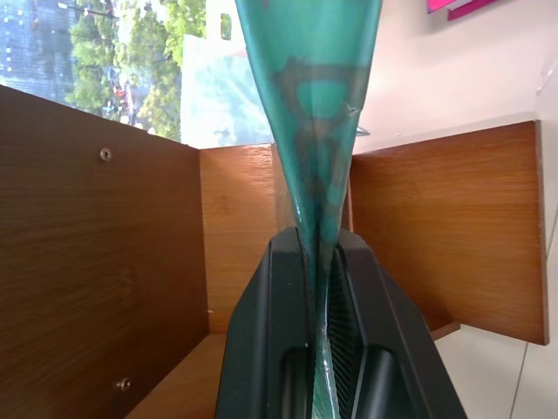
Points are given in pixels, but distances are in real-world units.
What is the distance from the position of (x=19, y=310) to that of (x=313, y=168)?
154mm

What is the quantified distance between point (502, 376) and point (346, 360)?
275 mm

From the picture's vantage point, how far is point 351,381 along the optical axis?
2.50 inches

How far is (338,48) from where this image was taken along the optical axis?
8.4 centimetres

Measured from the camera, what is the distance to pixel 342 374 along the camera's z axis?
2.73 inches

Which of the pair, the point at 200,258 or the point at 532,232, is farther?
the point at 200,258

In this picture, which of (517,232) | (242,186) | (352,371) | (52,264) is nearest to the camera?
(352,371)

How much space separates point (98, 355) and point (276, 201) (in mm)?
205

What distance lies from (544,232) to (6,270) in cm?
30.6

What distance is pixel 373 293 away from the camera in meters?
0.067

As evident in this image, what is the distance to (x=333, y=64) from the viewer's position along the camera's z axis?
83 millimetres

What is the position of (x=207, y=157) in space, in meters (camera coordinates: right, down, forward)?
(-0.076, -0.057, 0.365)

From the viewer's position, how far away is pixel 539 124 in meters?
0.226

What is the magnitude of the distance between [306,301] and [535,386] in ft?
0.915

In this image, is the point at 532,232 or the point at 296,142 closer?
the point at 296,142

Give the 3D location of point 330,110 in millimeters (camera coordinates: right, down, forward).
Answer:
(12, -24, 82)

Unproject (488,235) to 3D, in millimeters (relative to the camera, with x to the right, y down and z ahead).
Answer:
(160, 19, 259)

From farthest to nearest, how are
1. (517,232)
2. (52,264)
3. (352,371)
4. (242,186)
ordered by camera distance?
(242,186) → (517,232) → (52,264) → (352,371)

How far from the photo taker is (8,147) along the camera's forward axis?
15.0 centimetres

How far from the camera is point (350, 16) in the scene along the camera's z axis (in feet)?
0.279

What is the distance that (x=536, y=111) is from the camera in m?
0.230
